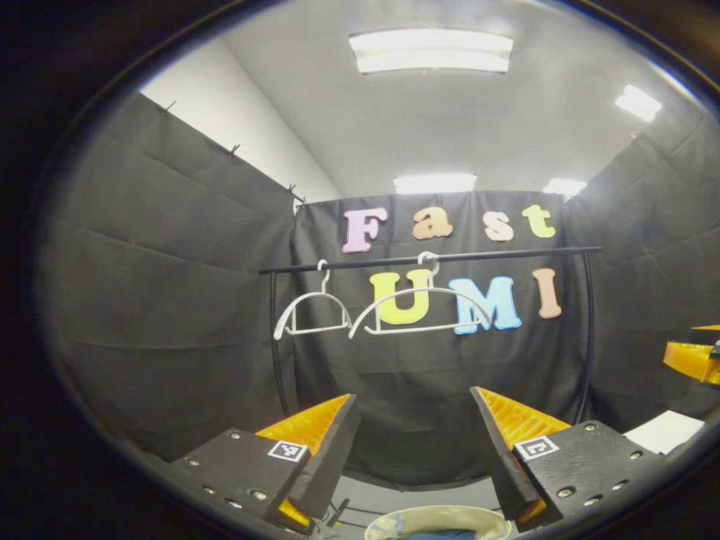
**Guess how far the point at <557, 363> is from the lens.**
Depth: 870 mm.

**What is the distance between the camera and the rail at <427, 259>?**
Somewhere near 568 mm.

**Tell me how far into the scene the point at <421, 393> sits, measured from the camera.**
It's 967 mm away.

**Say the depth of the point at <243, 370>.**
About 1004 mm.

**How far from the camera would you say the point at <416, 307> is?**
It's roughly 1156 mm from the lens.

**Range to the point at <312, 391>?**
It's roughly 1120 mm from the lens.

